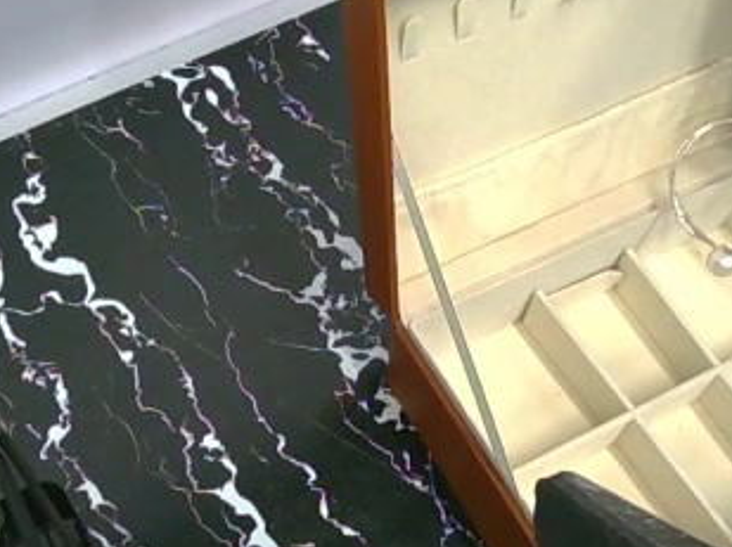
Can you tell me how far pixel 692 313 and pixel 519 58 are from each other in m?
0.198

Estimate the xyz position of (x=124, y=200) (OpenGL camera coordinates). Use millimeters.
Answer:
(-145, 44, -549)

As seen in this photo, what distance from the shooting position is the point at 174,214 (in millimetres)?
546

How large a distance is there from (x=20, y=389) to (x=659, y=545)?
43.0 centimetres

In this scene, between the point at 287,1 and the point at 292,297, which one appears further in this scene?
the point at 287,1

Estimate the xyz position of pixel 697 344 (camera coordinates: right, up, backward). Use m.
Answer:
(0.166, -0.037, -0.480)

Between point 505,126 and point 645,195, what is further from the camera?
point 645,195

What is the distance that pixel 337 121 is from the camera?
593 mm

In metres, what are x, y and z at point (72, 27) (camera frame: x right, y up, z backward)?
(-0.183, 0.152, -0.577)

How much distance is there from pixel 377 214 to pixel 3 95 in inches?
11.79

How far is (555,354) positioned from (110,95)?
1.055 feet

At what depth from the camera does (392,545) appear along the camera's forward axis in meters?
0.447

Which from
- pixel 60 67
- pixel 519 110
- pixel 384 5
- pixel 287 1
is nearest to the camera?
pixel 384 5

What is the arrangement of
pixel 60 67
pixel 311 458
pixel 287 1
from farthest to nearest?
1. pixel 287 1
2. pixel 60 67
3. pixel 311 458

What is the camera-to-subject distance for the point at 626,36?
1.434 ft

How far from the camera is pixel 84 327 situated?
50.0cm

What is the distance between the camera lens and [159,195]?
553 mm

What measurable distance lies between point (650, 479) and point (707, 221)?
161 mm

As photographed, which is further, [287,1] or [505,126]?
[287,1]

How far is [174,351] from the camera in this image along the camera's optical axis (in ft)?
1.628

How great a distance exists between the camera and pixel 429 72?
39.1cm

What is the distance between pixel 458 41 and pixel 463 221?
9.5 centimetres

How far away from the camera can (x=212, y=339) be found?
0.502 m
